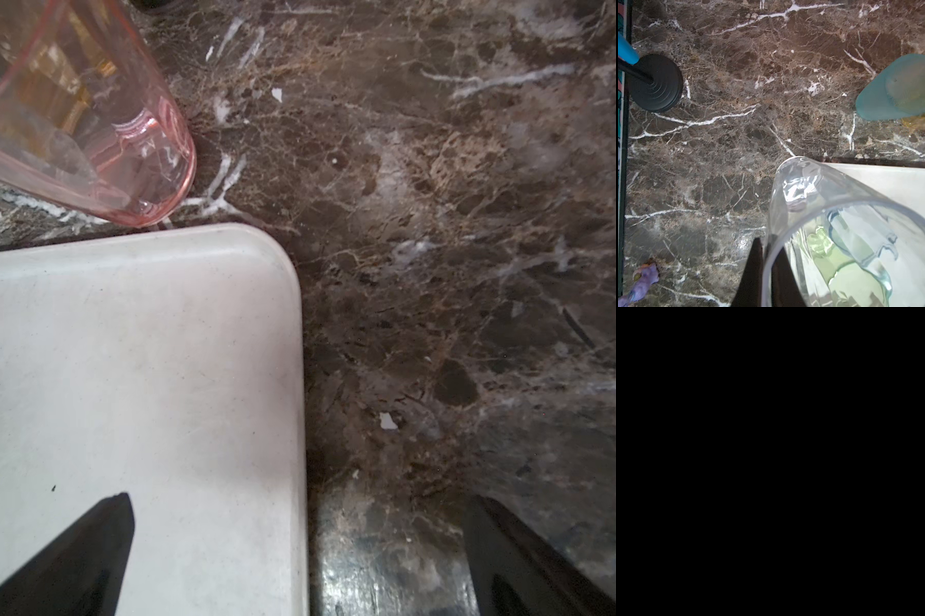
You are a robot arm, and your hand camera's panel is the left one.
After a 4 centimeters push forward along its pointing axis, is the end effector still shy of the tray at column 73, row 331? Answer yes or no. yes
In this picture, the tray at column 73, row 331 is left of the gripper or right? left
